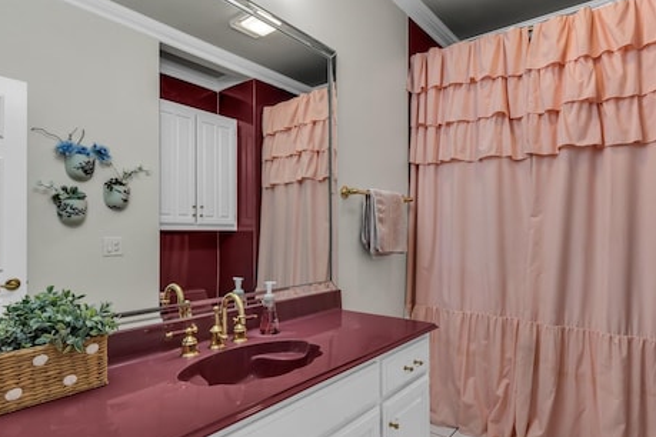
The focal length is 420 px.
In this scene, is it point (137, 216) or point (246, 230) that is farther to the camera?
point (246, 230)

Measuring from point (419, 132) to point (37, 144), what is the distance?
188cm

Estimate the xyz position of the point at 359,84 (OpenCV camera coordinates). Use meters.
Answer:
(0.16, -0.65, 2.08)

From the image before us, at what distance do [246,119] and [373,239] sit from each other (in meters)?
0.82

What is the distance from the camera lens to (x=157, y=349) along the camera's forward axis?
1.26 metres

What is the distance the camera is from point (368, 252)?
6.97 feet

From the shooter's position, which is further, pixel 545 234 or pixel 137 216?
pixel 545 234

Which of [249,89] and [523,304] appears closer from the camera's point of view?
[249,89]

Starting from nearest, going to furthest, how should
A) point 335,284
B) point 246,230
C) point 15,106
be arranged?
point 15,106
point 246,230
point 335,284

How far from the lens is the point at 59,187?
3.57 ft

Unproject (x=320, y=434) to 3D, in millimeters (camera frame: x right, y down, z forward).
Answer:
(-17, 570, 1088)

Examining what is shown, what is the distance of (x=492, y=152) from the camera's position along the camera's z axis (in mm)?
2175

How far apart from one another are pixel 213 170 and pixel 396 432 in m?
1.08

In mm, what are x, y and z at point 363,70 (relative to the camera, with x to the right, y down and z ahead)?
(181, -726, 2109)

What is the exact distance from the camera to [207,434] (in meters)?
0.82

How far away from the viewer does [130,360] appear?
1.19 metres

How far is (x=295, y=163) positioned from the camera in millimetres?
1782

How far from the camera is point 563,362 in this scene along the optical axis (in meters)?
1.96

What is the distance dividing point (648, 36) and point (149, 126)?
2.01 metres

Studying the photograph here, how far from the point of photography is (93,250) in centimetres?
115

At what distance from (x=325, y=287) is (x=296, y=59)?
981 millimetres

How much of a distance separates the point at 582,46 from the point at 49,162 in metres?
2.13

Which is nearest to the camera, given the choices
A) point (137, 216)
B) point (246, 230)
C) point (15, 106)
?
point (15, 106)
